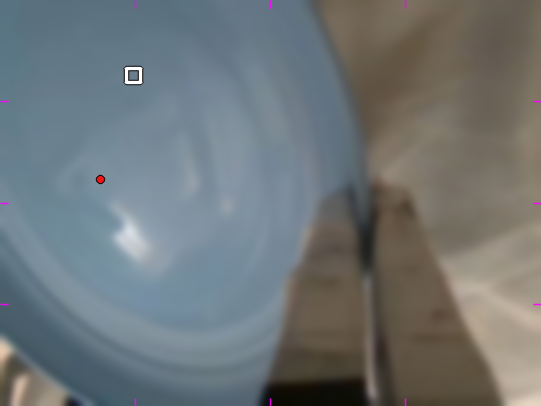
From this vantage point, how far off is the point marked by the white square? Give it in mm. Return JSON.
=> {"value_mm": 169}
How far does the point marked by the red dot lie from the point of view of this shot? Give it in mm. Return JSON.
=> {"value_mm": 193}
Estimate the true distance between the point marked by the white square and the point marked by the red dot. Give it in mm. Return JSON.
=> {"value_mm": 47}
